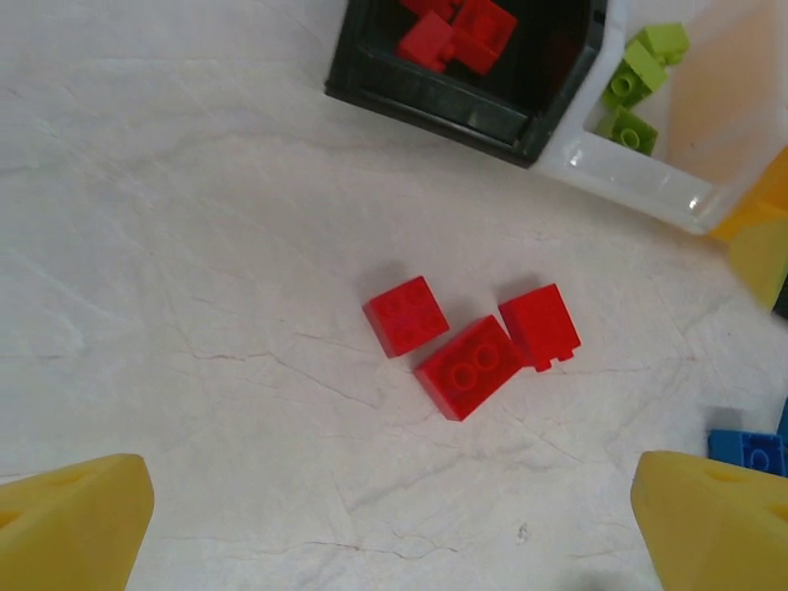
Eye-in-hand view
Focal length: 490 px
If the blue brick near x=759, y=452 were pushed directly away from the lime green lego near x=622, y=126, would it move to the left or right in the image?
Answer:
right
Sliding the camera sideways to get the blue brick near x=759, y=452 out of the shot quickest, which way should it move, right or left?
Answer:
left
